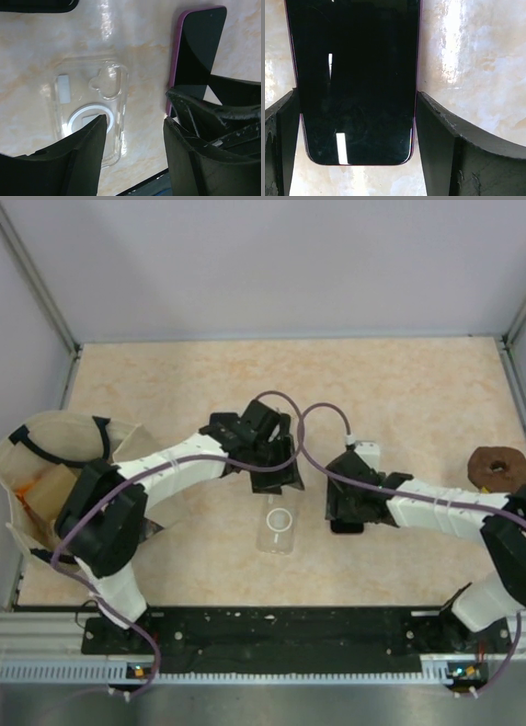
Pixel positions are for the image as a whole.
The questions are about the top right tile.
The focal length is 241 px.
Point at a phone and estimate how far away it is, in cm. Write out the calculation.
Pixel: (350, 40)
Edges: (291, 47), (418, 47)
Apparent size = 418 - 291 = 127 px
Real size: about 7.1 cm
Distance = focal length * real size / apparent size = 241 * 7.1 / 127 = 13.5 cm
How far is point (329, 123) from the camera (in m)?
0.152
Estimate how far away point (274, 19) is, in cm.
14.4
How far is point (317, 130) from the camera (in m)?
0.154
